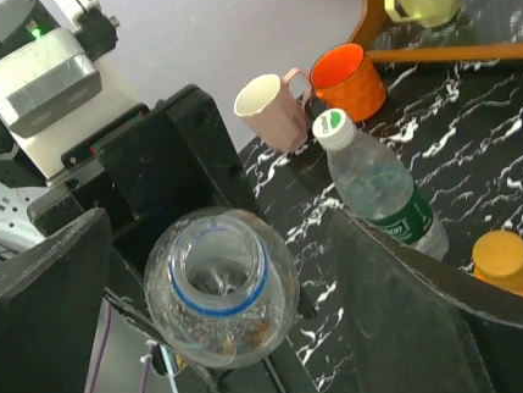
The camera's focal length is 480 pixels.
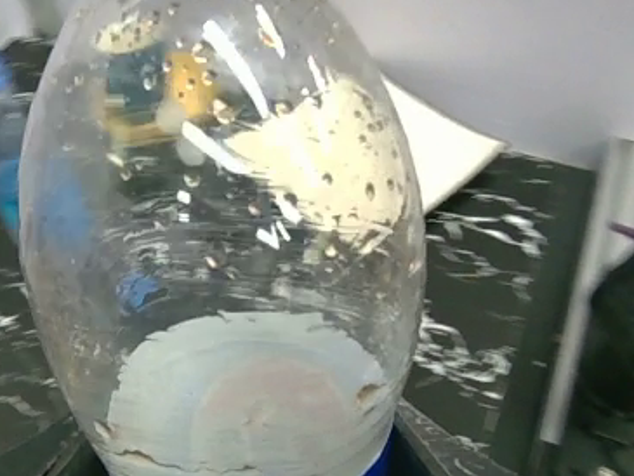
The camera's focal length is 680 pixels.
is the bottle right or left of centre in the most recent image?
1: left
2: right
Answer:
1
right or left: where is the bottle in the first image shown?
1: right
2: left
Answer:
1
